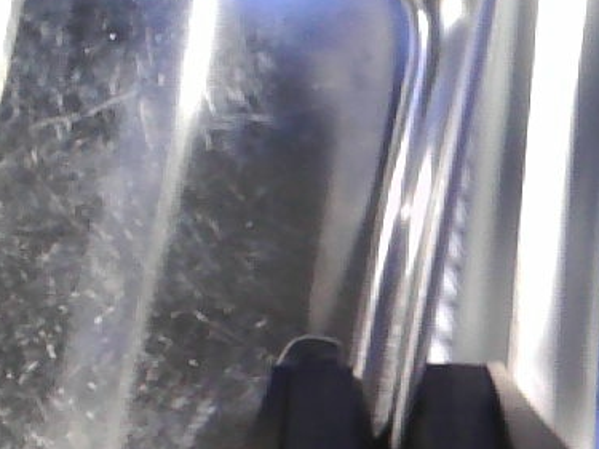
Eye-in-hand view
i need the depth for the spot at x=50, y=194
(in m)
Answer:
0.207 m
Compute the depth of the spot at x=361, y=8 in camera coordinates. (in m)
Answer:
0.211 m
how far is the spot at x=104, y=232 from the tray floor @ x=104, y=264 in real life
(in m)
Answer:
0.008 m
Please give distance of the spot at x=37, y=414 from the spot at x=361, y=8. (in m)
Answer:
0.129 m
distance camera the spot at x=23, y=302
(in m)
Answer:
0.201 m
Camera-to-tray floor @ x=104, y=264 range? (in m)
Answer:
0.201 m
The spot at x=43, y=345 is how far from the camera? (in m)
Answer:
0.198 m
